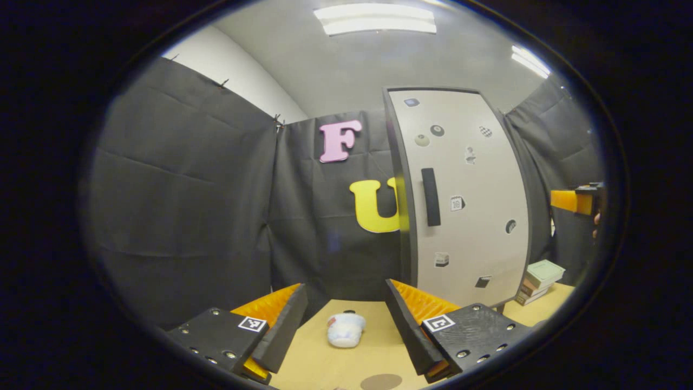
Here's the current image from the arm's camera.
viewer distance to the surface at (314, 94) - 226.2 centimetres.
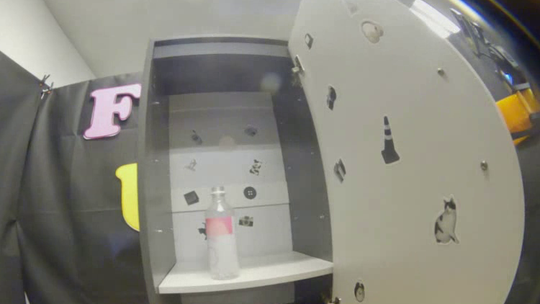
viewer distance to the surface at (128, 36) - 189.8 centimetres.
